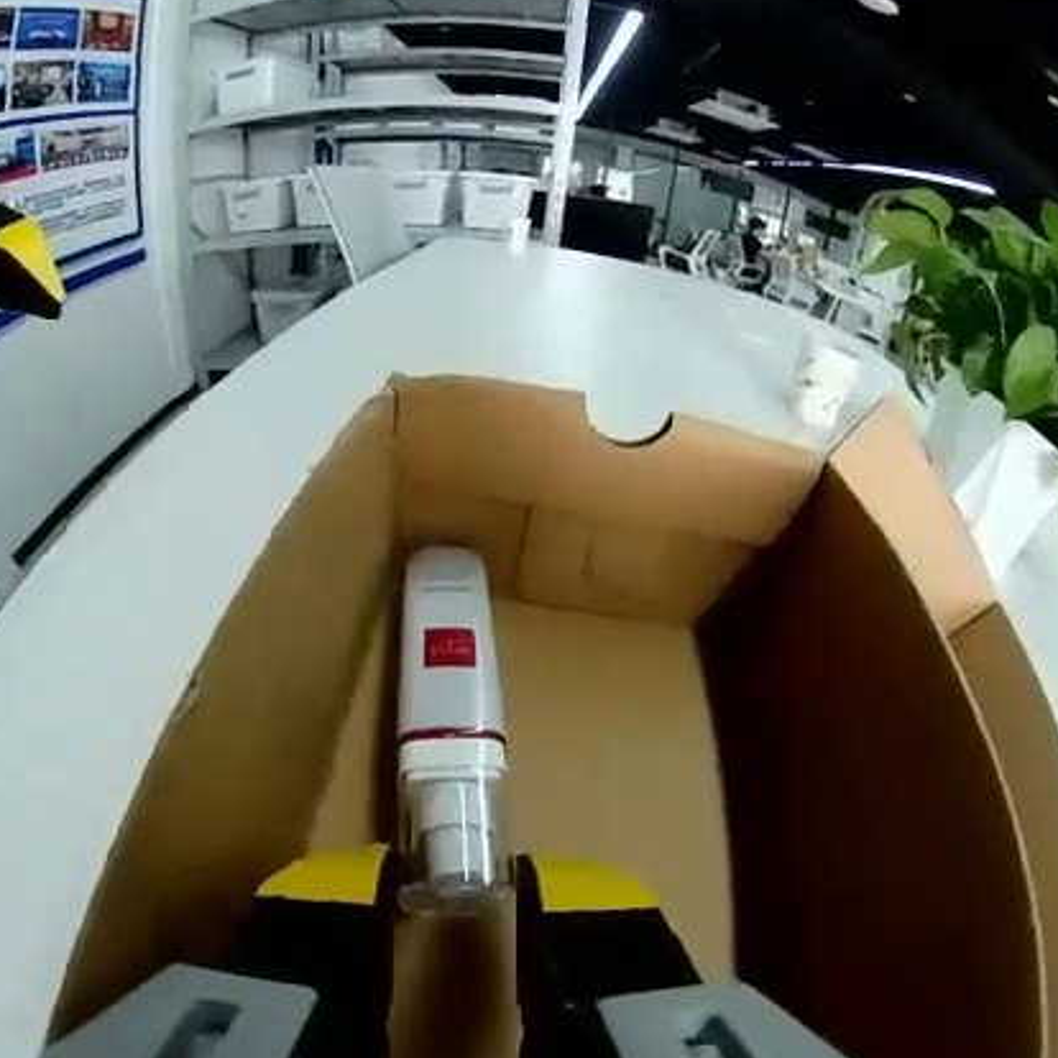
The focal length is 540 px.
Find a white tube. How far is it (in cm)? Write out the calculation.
Location: (453, 747)
Edge pixels: (398, 730), (501, 728)
Apparent span = sqrt((501 - 398)^2 + (730 - 728)^2) = 103 px
Actual span: about 2.6 cm
Distance = focal length * actual span / apparent span = 540 * 2.6 / 103 = 13.6 cm
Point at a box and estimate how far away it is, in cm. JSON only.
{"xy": [256, 203], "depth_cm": 159.0}
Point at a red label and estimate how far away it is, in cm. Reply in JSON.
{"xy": [448, 645], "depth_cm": 15.4}
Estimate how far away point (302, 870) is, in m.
0.092
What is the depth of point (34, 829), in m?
0.127
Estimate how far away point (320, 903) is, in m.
0.081
